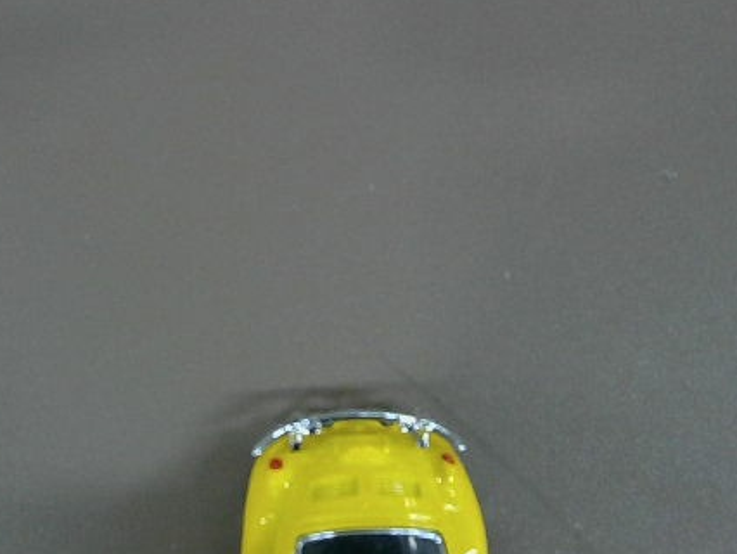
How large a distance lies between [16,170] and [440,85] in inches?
3.68

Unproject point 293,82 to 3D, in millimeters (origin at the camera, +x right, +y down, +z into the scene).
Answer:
(-16, -42, 173)

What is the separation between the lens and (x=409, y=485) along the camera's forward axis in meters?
0.148

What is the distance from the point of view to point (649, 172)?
180 mm

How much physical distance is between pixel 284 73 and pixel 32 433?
0.310 ft

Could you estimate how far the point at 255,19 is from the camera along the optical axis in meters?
0.173

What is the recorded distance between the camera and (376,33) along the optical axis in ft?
0.575

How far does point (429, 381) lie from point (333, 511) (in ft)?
0.136

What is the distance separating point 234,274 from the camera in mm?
170

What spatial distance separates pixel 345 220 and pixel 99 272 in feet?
0.177

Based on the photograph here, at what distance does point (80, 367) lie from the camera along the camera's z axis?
0.546ft

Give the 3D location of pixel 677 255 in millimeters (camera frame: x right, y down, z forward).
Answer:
(67, -5, 180)

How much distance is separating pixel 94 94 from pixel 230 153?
0.105 ft

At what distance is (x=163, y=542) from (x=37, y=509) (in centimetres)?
2.8

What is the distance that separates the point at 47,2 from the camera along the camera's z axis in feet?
0.554

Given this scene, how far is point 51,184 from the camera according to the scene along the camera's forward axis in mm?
167

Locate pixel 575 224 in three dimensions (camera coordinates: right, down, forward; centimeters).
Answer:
(4.5, -1.1, 17.8)

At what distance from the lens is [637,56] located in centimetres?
18.1
